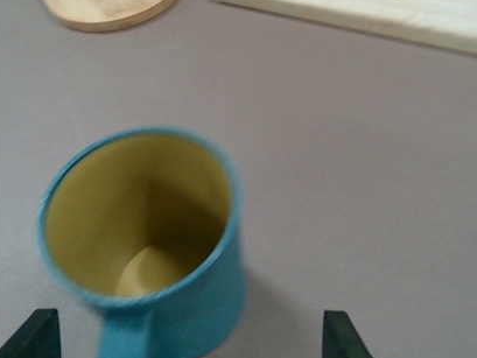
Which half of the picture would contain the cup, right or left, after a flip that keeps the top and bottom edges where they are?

Right.

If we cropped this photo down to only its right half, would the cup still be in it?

No.

